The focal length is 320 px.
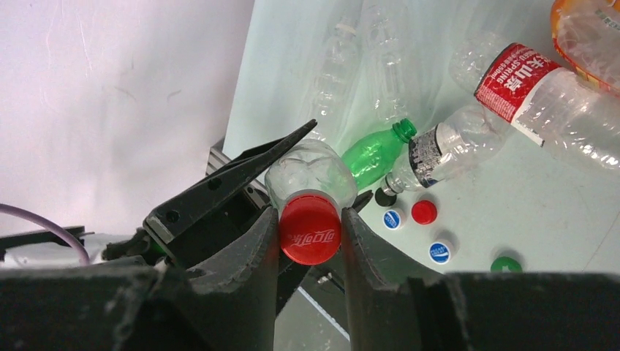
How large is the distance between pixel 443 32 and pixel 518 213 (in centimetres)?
23.8

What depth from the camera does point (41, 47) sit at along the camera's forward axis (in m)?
0.505

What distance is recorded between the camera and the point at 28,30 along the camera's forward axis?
0.487 metres

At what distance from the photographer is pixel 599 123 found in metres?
0.269

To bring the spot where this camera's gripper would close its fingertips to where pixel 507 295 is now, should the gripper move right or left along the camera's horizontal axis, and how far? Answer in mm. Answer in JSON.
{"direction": "right", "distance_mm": 21}

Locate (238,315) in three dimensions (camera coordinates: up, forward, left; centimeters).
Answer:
(-3.2, 7.1, 1.7)

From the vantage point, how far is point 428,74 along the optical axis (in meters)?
0.411

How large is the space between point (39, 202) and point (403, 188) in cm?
67.2

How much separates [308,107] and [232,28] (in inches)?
12.01

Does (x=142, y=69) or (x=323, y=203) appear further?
(x=142, y=69)

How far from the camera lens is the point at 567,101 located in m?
0.280

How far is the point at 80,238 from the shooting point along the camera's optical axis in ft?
1.485

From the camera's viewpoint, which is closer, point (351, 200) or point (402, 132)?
point (351, 200)

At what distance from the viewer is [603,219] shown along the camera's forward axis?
11.77 inches

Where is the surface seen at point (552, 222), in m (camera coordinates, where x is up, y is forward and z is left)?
(-0.049, 0.326, -0.251)

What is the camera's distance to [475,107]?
34.5 centimetres

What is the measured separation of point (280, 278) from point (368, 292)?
0.143 metres

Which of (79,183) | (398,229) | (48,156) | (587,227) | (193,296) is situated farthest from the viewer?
(79,183)

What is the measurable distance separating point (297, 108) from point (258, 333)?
1.699 feet

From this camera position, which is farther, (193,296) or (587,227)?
(587,227)

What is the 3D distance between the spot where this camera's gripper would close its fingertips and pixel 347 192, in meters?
0.051

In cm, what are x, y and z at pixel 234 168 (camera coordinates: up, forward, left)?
(0.5, 20.9, 5.2)

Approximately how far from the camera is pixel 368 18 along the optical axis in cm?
46.6

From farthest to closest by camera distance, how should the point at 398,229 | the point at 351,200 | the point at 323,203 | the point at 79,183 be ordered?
the point at 79,183, the point at 398,229, the point at 351,200, the point at 323,203

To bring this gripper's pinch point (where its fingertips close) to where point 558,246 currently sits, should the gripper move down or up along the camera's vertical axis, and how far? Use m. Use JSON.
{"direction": "down", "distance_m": 0.055}

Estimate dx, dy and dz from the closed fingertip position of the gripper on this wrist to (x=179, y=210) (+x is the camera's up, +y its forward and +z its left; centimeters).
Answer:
(-0.3, 4.4, 8.1)

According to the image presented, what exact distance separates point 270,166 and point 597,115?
0.936ft
